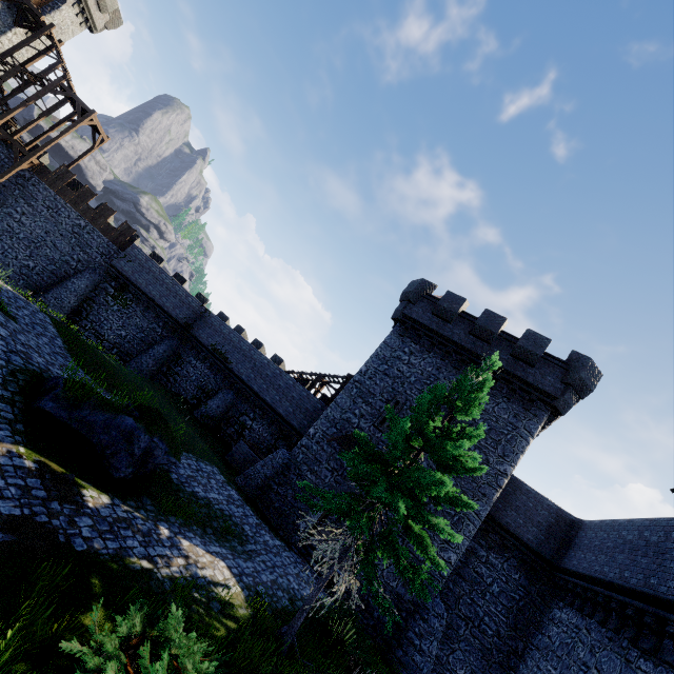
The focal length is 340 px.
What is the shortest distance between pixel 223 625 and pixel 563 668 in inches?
482

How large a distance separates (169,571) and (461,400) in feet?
30.8

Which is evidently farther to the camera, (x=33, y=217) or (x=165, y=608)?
(x=33, y=217)

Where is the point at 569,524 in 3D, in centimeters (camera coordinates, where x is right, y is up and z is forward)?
(1169, -947, 1697)

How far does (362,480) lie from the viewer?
33.2ft

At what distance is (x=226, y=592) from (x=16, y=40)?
149 feet

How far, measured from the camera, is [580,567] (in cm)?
1391

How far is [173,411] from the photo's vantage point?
21.7 m

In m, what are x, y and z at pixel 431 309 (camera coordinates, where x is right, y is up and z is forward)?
(6.04, 1.79, 21.58)

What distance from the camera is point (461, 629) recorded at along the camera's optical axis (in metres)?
16.6

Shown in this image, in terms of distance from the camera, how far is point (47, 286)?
89.2ft

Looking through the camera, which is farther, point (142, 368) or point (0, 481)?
point (142, 368)

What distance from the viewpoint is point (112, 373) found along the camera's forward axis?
1770 centimetres

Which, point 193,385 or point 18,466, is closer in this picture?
point 18,466

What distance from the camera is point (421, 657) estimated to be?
13930mm

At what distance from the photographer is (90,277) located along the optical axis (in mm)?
27828

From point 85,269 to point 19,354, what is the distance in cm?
2060

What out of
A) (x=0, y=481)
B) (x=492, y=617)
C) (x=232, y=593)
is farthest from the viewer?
(x=492, y=617)

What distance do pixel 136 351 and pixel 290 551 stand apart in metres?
22.3

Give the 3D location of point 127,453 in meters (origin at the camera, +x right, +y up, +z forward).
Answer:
(-6.23, -3.47, 10.05)

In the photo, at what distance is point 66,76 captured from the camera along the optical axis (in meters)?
28.4

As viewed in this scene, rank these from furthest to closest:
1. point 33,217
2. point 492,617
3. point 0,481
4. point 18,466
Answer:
point 33,217, point 492,617, point 18,466, point 0,481

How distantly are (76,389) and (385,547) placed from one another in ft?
35.2
